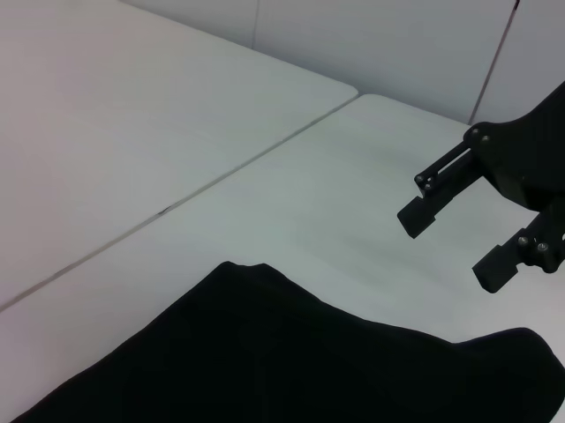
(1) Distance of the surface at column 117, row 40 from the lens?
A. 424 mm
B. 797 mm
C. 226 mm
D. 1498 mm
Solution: B.
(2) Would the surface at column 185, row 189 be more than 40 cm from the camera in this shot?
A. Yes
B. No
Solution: A.
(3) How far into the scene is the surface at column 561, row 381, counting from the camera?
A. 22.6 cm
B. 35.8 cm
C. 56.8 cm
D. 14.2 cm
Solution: B.
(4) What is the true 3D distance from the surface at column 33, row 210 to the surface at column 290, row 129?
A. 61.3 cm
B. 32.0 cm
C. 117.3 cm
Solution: B.
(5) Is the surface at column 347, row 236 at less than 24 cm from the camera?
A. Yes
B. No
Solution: B.
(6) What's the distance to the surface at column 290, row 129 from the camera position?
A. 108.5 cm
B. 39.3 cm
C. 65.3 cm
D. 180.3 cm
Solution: C.
